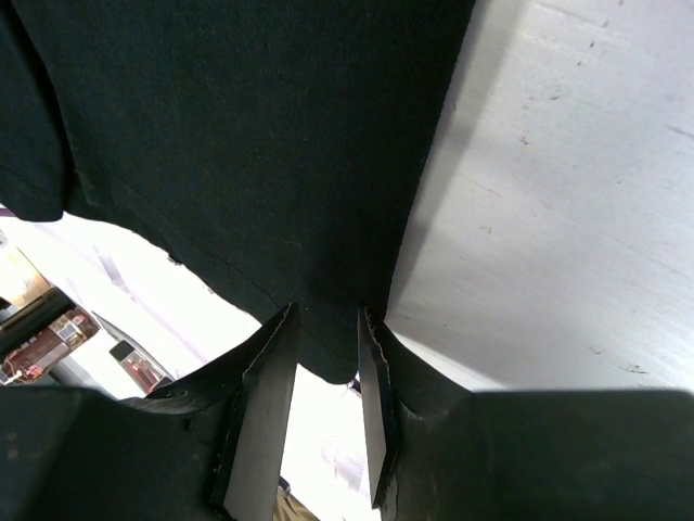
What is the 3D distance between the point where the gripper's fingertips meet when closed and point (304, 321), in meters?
0.027

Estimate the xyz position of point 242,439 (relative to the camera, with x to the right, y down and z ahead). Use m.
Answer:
(-0.017, 0.027, 0.067)

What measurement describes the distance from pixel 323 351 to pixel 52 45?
0.149 m

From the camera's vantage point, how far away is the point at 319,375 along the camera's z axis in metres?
0.190

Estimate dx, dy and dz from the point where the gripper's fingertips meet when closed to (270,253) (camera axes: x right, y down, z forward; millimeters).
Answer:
(-22, -22, 7)

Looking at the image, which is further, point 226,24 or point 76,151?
point 76,151

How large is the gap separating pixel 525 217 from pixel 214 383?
0.226 feet

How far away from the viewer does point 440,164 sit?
0.293 feet

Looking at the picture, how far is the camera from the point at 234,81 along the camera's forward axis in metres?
0.109

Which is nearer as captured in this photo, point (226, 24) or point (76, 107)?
point (226, 24)

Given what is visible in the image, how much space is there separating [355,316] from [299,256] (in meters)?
0.028

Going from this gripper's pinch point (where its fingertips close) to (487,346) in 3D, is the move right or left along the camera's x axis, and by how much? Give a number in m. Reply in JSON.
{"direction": "right", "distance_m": 0.046}

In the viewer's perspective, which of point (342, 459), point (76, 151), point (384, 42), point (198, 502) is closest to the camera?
point (198, 502)

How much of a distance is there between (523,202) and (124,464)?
7.8 centimetres

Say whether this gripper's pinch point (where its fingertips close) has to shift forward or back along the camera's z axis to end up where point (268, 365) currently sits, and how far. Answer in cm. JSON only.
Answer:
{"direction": "back", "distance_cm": 5.8}

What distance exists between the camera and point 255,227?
0.151 m

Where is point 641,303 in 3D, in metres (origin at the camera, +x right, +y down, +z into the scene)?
(0.058, 0.007, 0.082)

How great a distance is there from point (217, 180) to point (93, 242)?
0.292 m

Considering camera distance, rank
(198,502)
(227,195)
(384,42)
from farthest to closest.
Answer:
(227,195)
(384,42)
(198,502)

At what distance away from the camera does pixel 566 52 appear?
0.063m

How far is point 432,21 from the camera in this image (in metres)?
0.071

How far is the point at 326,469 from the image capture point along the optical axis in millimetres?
414

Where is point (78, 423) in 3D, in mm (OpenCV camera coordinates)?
(-21, 12, 32)

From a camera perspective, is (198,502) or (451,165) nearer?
(198,502)

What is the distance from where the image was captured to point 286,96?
0.102 meters

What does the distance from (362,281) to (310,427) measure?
22.3cm

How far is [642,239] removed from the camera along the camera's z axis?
7.4 centimetres
